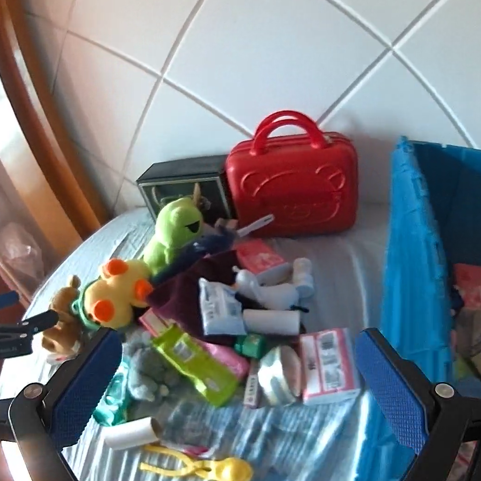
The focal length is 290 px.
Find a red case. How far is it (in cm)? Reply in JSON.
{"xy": [290, 189], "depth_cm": 59.5}
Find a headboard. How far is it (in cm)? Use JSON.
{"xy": [290, 47], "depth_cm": 52.2}
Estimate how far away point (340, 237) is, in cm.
65.8
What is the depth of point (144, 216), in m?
0.953
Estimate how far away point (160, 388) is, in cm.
45.4
